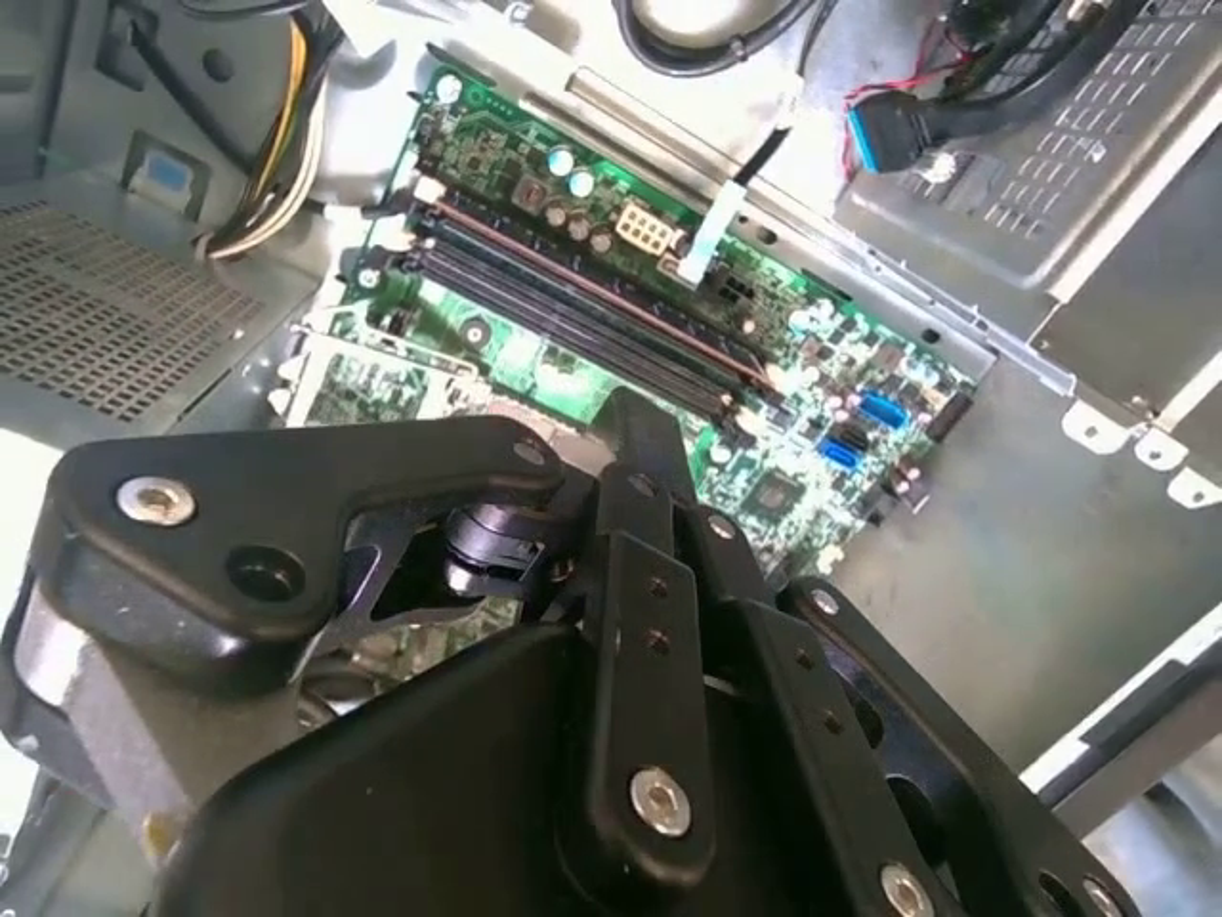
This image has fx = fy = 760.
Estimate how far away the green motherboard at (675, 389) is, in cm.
30.7
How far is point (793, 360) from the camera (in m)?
0.304
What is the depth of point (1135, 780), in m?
0.197
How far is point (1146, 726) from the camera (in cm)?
19.1
